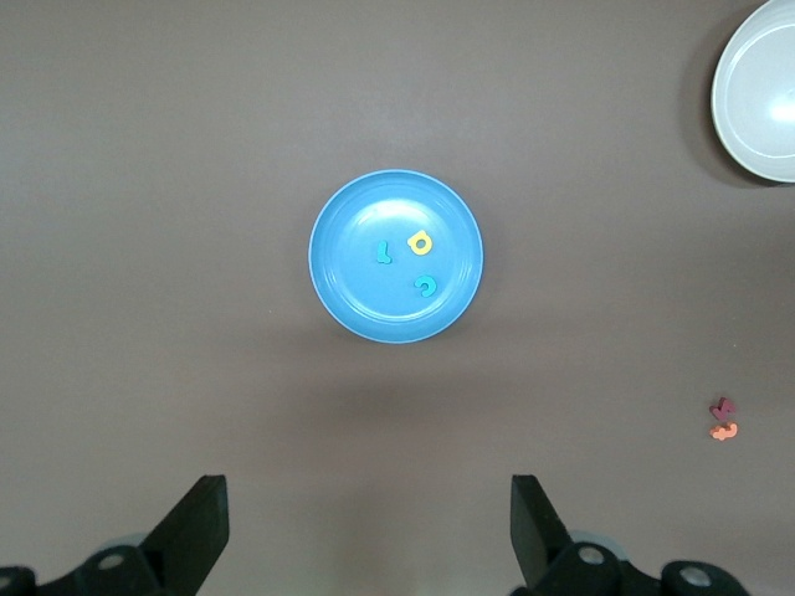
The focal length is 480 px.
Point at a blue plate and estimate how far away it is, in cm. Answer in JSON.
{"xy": [395, 247], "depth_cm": 56.1}
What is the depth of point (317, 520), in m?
0.63
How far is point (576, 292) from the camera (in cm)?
57.8
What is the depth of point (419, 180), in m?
0.53
